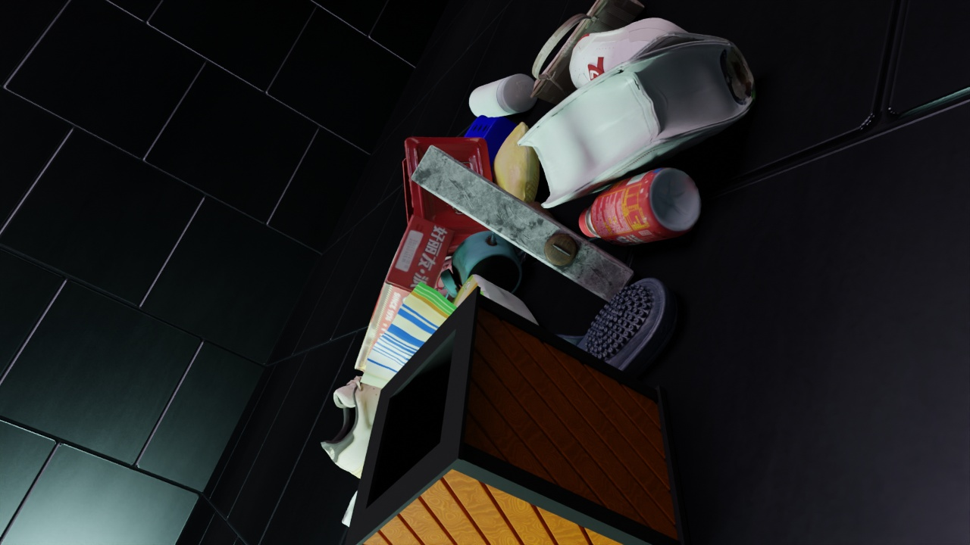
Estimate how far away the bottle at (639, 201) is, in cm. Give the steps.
Edges: (578, 222), (700, 198)
True span parallel to the image plane ≈ 11.6 cm
Span in the image = sqrt((700 - 578)^2 + (222 - 198)^2) = 124 px
Focal length ≈ 700 px
Distance = focal length * true span / span in the image = 700 * 11.6 / 124 = 65.5 cm
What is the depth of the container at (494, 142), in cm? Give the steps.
Edges: (516, 124), (490, 166)
True span parallel to the image plane ≈ 8.1 cm
Span in the image = sqrt((516 - 490)^2 + (166 - 124)^2) = 49 px
Distance = focal length * true span / span in the image = 700 * 8.1 / 49 = 115.7 cm
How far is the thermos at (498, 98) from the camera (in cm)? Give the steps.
Edges: (468, 102), (533, 87)
True span parallel to the image plane ≈ 12.6 cm
Span in the image = sqrt((533 - 468)^2 + (102 - 87)^2) = 67 px
Distance = focal length * true span / span in the image = 700 * 12.6 / 67 = 131.6 cm
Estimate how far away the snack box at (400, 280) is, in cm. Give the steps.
Edges: (425, 218), (361, 371)
True span parallel to the image plane ≈ 21.8 cm
Span in the image = sqrt((425 - 361)^2 + (371 - 218)^2) = 166 px
Distance = focal length * true span / span in the image = 700 * 21.8 / 166 = 91.9 cm
